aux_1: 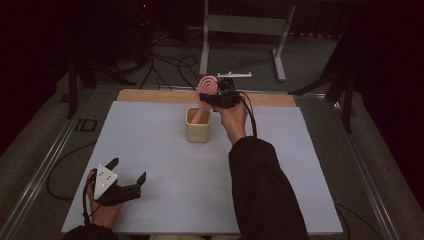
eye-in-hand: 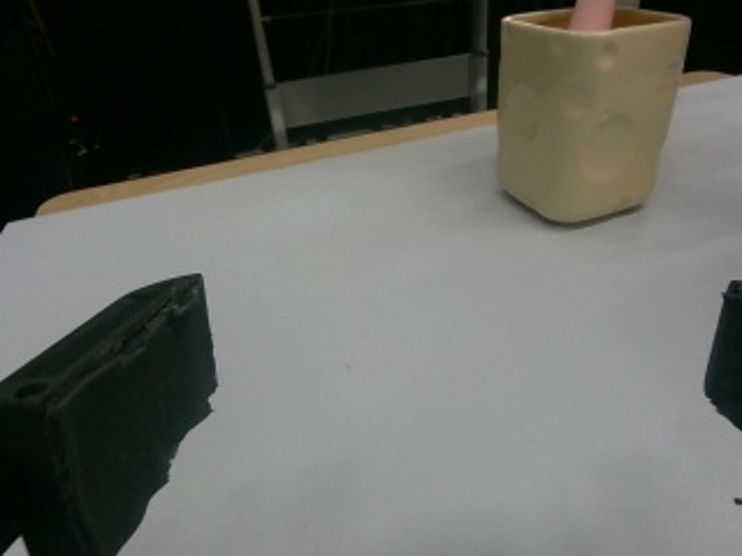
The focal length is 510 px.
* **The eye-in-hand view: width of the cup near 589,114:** 97 mm
